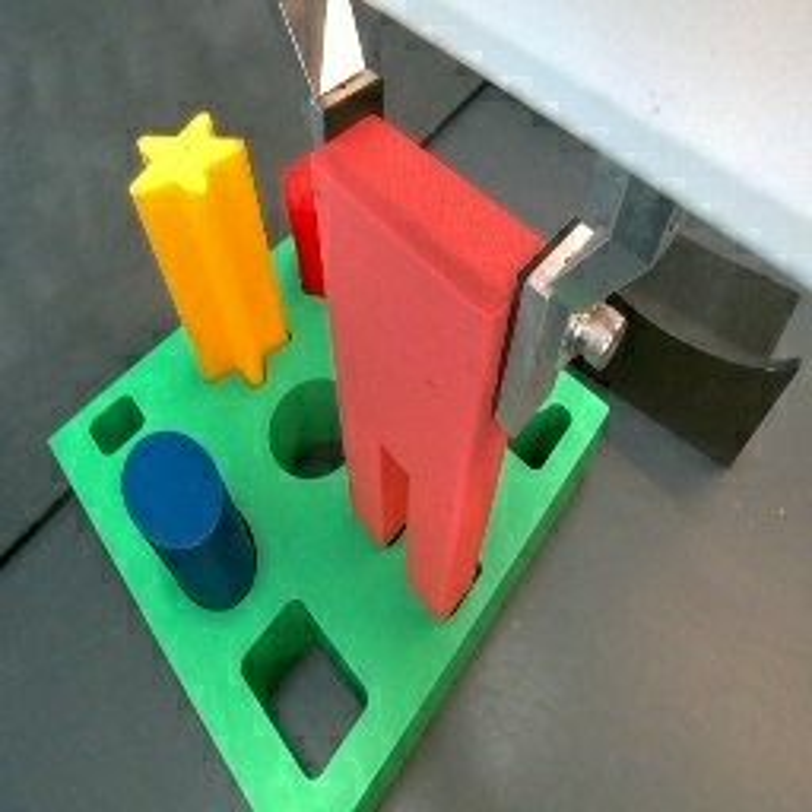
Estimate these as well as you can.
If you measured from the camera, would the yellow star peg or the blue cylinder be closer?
The blue cylinder

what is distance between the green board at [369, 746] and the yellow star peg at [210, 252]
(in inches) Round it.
7 inches

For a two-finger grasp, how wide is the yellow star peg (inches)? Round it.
2 inches

